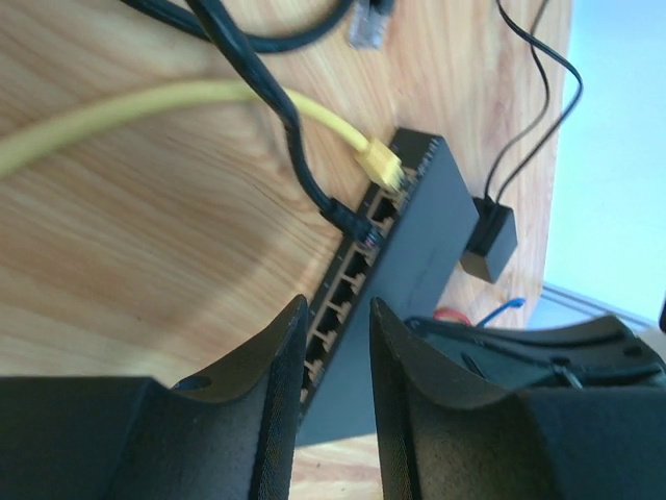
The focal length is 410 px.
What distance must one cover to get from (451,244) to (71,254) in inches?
7.79

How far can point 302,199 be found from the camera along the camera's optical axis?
6.52 inches

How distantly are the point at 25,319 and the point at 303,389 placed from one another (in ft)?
0.368

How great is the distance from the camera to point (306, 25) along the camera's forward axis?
0.136 metres

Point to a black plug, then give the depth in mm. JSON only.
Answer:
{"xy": [349, 219], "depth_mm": 168}

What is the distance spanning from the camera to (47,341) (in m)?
0.105

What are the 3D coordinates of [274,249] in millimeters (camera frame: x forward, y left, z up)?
(163, 26, 1)

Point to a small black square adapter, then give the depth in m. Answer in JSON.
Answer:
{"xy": [489, 245], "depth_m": 0.306}

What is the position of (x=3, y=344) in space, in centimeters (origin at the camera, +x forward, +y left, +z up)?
(9.8, 8.2, -2.2)

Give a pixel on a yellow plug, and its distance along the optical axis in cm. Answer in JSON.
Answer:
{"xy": [380, 167], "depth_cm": 17.1}

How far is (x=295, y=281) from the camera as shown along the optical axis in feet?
0.593

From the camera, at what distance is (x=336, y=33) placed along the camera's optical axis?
0.486 ft

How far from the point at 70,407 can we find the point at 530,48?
0.368 m

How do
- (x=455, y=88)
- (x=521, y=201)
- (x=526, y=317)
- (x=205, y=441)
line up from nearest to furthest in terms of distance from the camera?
(x=205, y=441)
(x=455, y=88)
(x=521, y=201)
(x=526, y=317)

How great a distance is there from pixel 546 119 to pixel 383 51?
318 mm

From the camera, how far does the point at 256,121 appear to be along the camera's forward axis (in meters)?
0.134

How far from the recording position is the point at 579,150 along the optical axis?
507mm

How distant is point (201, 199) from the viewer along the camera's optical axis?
0.128m

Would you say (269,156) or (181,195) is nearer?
(181,195)

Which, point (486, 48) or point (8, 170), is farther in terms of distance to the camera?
point (486, 48)
